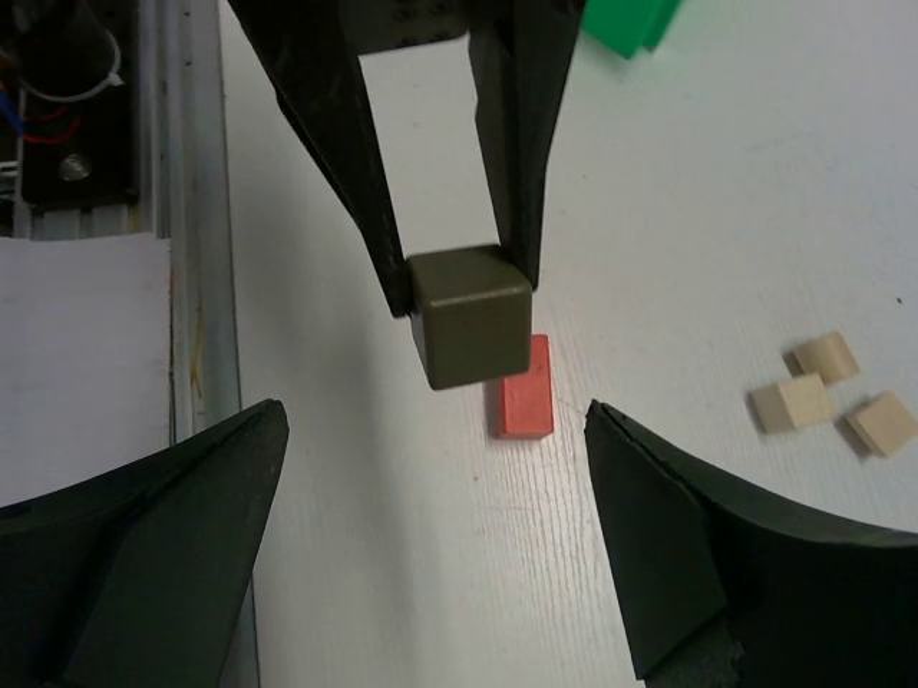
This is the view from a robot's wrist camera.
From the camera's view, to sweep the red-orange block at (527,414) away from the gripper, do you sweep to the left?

No

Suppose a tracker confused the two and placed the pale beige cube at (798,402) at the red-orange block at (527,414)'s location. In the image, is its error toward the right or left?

Left

